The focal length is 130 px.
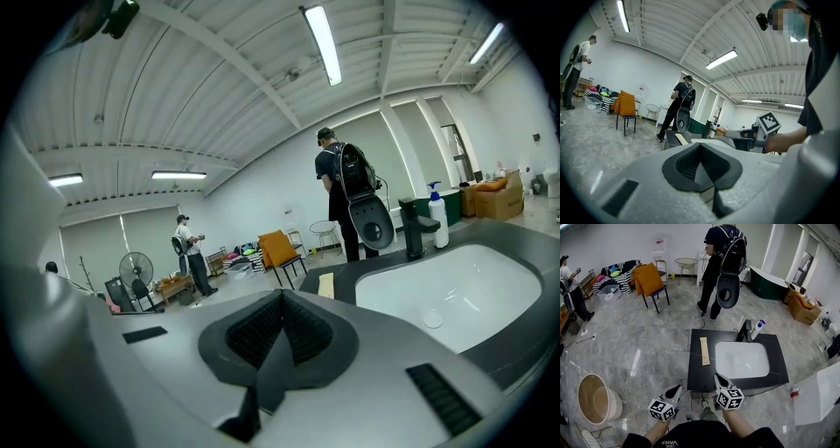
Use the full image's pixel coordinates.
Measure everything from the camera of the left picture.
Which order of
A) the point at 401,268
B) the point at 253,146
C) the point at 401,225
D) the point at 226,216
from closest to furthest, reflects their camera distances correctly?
the point at 401,268 < the point at 401,225 < the point at 253,146 < the point at 226,216

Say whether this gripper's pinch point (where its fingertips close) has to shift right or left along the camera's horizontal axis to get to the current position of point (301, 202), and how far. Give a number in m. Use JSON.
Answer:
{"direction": "right", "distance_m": 0.449}

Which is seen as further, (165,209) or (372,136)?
(165,209)

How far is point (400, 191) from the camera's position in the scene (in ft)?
6.85

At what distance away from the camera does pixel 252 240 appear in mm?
3767

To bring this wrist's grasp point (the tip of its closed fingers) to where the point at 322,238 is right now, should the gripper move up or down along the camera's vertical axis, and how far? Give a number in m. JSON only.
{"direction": "down", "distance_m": 0.255}

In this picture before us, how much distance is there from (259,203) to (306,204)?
128.3 cm

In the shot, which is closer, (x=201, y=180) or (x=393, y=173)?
(x=393, y=173)

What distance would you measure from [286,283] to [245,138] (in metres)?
3.05

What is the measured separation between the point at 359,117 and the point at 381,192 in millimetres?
1688

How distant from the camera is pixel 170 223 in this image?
3338 mm

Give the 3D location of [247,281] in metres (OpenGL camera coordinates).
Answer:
(-0.749, -1.244, -2.717)

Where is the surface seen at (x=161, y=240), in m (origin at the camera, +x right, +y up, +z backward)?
(-3.472, -0.467, -2.990)

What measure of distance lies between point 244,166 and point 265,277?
2953 mm

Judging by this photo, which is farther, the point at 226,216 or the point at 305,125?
the point at 226,216

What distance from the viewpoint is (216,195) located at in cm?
413.8

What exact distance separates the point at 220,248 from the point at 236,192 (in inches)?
85.66

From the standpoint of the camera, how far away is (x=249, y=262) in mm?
3071

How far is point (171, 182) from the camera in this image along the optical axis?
2.90 m

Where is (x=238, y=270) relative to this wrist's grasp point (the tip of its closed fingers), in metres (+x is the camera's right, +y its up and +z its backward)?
(-1.028, -1.038, -2.834)

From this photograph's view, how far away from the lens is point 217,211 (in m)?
4.23

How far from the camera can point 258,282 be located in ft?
8.26

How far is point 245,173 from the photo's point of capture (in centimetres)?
350.0

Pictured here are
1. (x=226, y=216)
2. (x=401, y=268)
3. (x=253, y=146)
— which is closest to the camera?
(x=401, y=268)

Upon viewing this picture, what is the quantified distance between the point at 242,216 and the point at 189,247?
173.7 centimetres

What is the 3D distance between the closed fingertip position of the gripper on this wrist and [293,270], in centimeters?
245.4

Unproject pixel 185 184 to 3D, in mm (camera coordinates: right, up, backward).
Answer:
(-2892, 1214, -3313)
